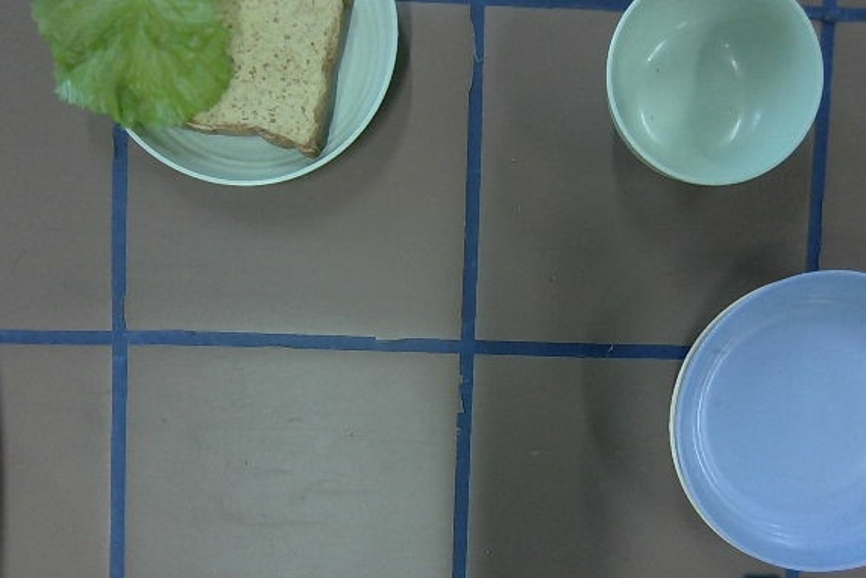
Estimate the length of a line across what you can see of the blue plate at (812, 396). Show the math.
True span ≈ 20.0 cm
Edges: (809, 273), (809, 569)
Span in pixels = 569 - 273 = 296 px
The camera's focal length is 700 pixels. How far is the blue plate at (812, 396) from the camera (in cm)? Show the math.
Depth = focal length · true span / span in pixels = 700 · 20.0 / 296 = 47.3 cm
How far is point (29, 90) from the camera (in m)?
0.477
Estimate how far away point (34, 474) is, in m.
0.488
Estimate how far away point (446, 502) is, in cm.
49.5
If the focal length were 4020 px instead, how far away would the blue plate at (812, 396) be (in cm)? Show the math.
Depth = focal length · true span / span in pixels = 4020 · 20.0 / 296 = 271.6 cm
